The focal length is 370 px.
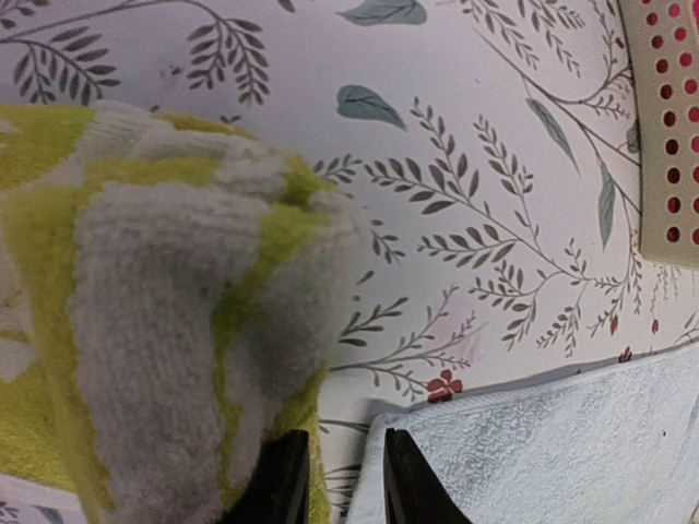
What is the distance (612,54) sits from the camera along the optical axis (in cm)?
14.3

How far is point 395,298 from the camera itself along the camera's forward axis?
0.378ft

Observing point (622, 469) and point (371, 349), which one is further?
point (622, 469)

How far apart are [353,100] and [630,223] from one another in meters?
0.155

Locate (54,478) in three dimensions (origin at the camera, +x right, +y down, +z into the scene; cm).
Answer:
(-9.6, 7.3, 8.1)

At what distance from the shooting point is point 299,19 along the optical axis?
3.85 inches

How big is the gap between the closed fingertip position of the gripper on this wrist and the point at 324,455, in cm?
2.6

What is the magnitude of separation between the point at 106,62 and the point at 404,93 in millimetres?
92

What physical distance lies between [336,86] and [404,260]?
0.188ft

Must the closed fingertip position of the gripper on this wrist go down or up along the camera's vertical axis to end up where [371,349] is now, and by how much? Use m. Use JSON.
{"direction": "up", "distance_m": 0.023}

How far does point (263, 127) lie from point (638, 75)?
0.198 metres

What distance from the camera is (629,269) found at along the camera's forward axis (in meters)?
0.156

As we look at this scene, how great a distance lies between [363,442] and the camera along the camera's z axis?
117 mm

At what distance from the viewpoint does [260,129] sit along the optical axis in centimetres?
9.8

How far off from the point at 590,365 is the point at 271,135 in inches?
6.92

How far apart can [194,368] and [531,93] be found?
14.7 centimetres

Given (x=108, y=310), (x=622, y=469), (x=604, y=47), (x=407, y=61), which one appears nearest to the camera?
(x=108, y=310)

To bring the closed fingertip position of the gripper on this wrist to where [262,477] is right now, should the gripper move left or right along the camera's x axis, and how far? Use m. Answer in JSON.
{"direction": "left", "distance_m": 0.018}

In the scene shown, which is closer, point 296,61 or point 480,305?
point 296,61

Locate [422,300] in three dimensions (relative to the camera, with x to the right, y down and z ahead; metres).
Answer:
(0.025, 0.014, 0.118)

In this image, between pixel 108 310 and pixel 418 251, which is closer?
pixel 108 310

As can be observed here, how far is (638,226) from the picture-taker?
0.510 ft

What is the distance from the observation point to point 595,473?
171 mm

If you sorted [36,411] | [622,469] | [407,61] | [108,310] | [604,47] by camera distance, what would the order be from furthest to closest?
[622,469]
[604,47]
[407,61]
[36,411]
[108,310]

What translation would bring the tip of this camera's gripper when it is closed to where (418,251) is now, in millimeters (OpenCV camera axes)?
(23, -53, 23)

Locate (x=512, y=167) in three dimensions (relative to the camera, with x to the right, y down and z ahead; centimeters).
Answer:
(6.1, -3.3, 12.5)

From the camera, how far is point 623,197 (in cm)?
14.9
